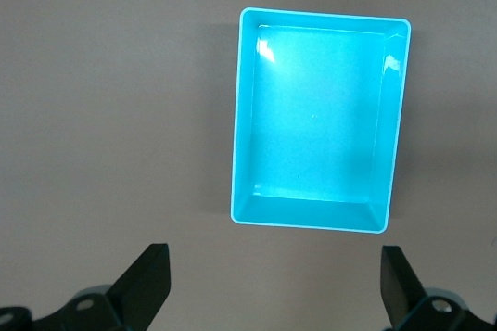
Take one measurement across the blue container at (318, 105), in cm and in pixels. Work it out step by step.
Actual size ~ 24.6 cm
Edge pixels: (235, 115), (399, 126)
Size in pixels = sqrt((399 - 235)**2 + (126 - 115)**2) = 164 px
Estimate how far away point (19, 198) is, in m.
0.648
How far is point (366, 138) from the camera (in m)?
0.632
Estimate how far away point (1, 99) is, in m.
0.620
